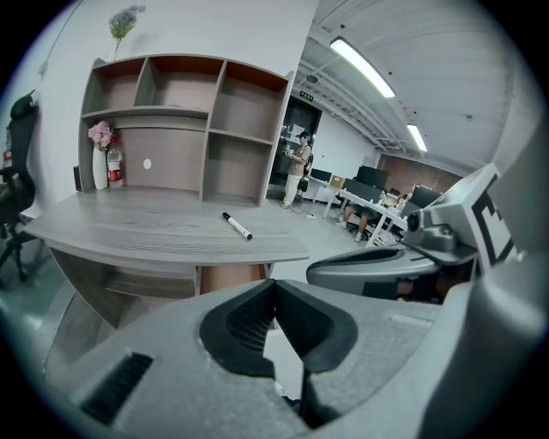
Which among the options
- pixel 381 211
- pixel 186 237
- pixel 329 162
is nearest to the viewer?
pixel 186 237

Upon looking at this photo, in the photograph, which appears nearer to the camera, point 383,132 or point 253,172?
point 253,172

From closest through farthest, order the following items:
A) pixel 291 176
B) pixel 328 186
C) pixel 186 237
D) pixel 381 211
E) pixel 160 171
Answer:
pixel 186 237 → pixel 160 171 → pixel 381 211 → pixel 291 176 → pixel 328 186

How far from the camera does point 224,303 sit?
0.203ft

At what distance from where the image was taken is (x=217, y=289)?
31.5cm

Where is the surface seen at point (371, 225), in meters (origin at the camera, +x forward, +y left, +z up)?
(2.304, -1.975, -0.155)

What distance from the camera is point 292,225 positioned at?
2114 mm

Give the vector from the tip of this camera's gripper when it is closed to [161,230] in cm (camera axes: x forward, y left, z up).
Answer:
(15.6, 29.6, 2.1)

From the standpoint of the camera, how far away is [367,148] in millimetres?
3993

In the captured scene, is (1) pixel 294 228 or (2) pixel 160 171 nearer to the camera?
(2) pixel 160 171

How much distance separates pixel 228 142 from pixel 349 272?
0.63 meters

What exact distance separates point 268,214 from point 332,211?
137.11 inches

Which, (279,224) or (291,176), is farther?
(291,176)

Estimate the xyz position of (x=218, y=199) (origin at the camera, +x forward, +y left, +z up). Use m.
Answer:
(0.537, 0.248, 0.080)

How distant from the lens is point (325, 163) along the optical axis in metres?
3.77

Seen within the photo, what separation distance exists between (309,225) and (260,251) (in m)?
2.13

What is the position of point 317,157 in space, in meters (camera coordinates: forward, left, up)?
(3.624, -1.304, 1.839)

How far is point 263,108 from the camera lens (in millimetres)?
482

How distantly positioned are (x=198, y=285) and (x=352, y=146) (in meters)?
5.24

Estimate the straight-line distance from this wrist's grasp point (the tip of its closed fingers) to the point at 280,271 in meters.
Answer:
1.17

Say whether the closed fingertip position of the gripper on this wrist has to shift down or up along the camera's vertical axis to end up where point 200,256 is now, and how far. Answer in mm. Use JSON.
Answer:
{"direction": "down", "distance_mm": 28}

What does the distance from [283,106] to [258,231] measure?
1.614 ft

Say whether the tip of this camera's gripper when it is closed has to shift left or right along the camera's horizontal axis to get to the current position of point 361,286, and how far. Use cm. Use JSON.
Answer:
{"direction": "right", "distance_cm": 5.3}

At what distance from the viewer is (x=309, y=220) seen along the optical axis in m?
2.49

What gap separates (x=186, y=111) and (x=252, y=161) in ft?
1.15

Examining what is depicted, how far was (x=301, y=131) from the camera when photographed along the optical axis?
3.20 meters

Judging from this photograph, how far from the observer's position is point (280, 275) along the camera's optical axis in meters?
1.14
